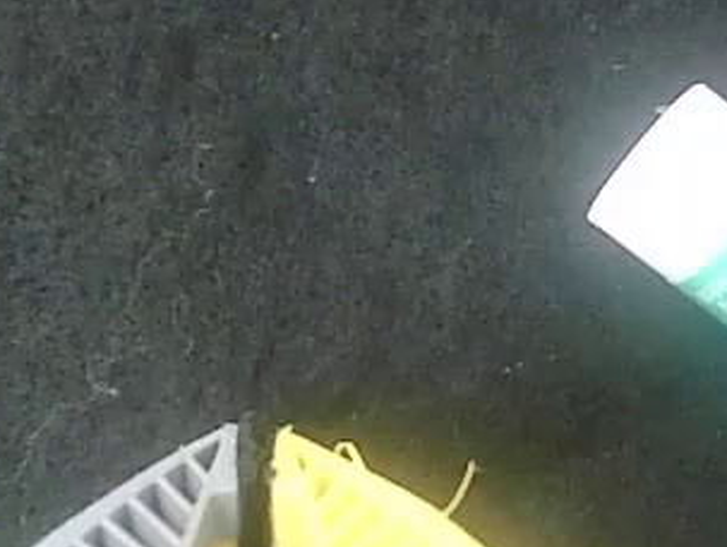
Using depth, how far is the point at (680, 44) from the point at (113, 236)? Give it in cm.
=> Roughly 7.8 centimeters.
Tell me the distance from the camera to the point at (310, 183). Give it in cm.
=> Roughly 14.5 centimeters.
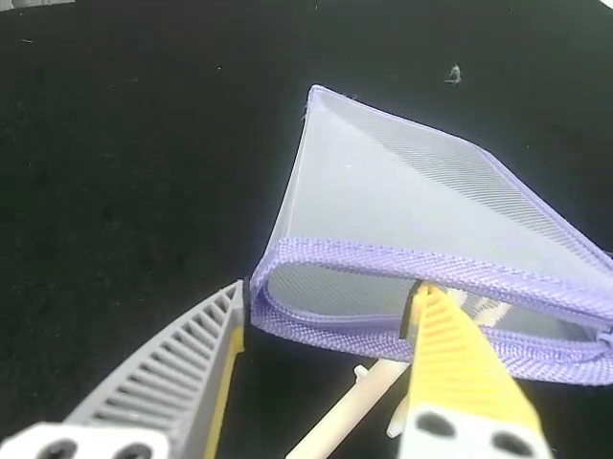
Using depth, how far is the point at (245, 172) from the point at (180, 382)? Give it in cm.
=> Roughly 20.9 centimeters.
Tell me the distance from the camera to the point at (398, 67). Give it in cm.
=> Roughly 38.3 centimeters.
